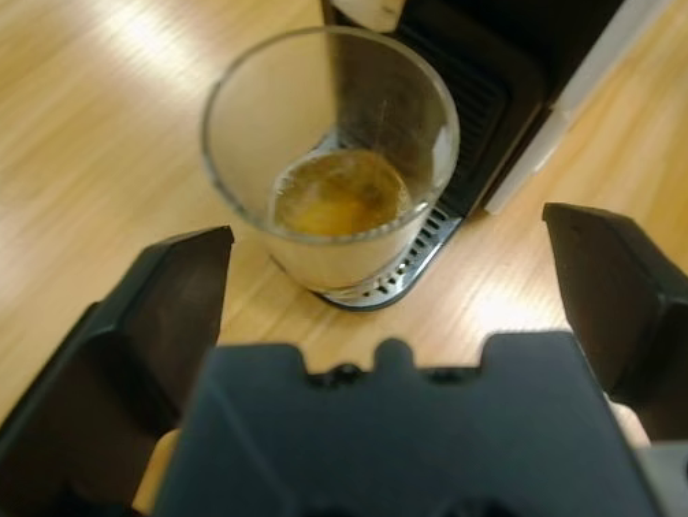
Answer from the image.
**Question:** The spot at pixel [524, 279] is how far from the spot at pixel [494, 487]?
Options: 7 cm | 14 cm | 19 cm | 10 cm
**Answer:** 19 cm

**Question:** what depth is the spot at pixel [513, 134] at
Options: 41 cm | 23 cm | 13 cm | 7 cm
**Answer:** 13 cm

**Question:** Tell me which of the spot at pixel [11, 192] and the spot at pixel [554, 104] sits nearer to the lens.
Options: the spot at pixel [554, 104] | the spot at pixel [11, 192]
**Answer:** the spot at pixel [554, 104]

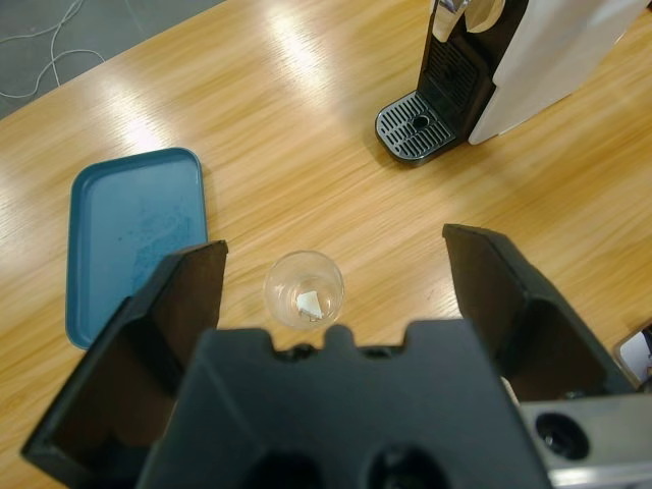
**Question:** The spot at pixel [566, 432] is how far from the spot at pixel [397, 107]?
Options: 22 cm | 40 cm | 134 cm | 73 cm
**Answer:** 40 cm

**Question:** what depth is the spot at pixel [397, 107] at
Options: 37 cm | 17 cm | 81 cm | 177 cm
**Answer:** 37 cm

**Question:** Tell me which of the spot at pixel [506, 53] and the spot at pixel [2, 334] sits nearer to the lens.
Options: the spot at pixel [2, 334] | the spot at pixel [506, 53]
**Answer:** the spot at pixel [506, 53]

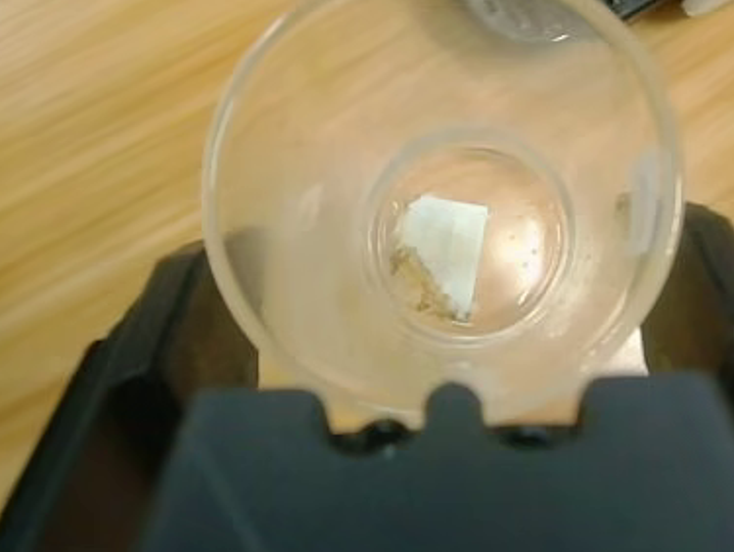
**Question:** The spot at pixel [98, 44] is how far from the spot at pixel [699, 42]?
Options: 15 cm | 26 cm | 44 cm | 76 cm
**Answer:** 26 cm

**Question:** what depth is the spot at pixel [695, 143] at
Options: 43 cm | 25 cm | 76 cm
**Answer:** 25 cm

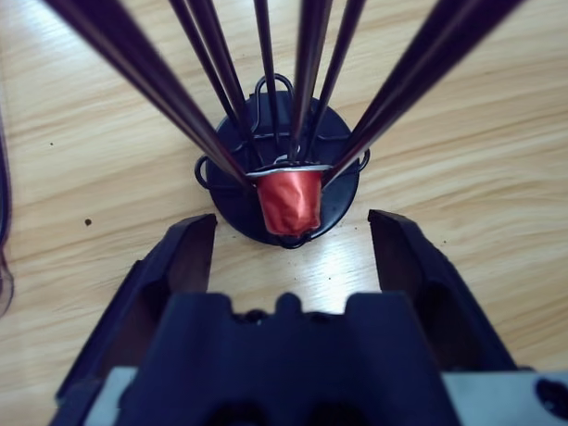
**Question:** The red capsule located at [291, 200] is how far from the spot at pixel [122, 256]?
Options: 9 cm | 16 cm
**Answer:** 16 cm

**Question:** what depth is the red capsule located at [291, 200] at
Options: 3 cm | 10 cm | 7 cm | 5 cm
**Answer:** 10 cm

